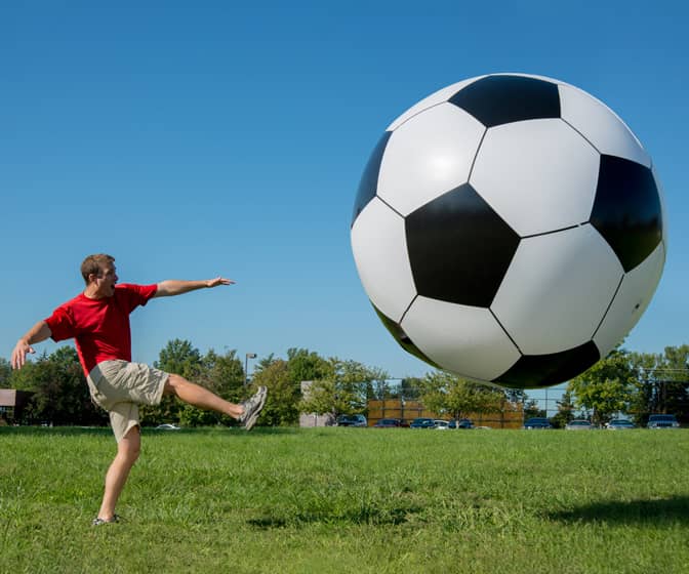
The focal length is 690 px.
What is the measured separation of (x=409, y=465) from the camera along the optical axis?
847cm

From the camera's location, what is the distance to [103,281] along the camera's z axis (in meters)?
4.93

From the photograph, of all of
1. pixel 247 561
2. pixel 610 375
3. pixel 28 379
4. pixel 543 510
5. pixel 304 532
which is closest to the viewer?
pixel 247 561

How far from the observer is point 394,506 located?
5.57 meters

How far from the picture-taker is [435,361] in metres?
4.53

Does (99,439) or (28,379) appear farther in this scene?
(28,379)

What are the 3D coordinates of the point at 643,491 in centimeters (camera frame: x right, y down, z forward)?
(285, 195, 660)

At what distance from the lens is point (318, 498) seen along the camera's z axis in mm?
5684

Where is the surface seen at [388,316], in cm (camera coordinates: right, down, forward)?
(29, 19, 456)

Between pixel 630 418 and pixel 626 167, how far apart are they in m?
53.8

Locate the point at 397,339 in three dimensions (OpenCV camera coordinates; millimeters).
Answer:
(360, 360, 4734)

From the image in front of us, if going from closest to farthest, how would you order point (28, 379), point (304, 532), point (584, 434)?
1. point (304, 532)
2. point (584, 434)
3. point (28, 379)

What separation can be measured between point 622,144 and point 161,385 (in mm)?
3454

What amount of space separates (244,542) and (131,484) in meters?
2.67

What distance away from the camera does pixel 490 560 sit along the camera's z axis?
12.5ft

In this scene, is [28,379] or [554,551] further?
[28,379]

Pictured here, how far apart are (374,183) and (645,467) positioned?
6.03m

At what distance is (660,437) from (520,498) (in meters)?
11.3

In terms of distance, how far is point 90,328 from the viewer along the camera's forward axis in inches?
193

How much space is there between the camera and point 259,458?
9141 millimetres

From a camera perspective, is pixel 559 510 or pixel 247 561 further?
pixel 559 510

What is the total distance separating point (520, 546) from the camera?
4.13 metres

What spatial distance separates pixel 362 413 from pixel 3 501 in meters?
52.6
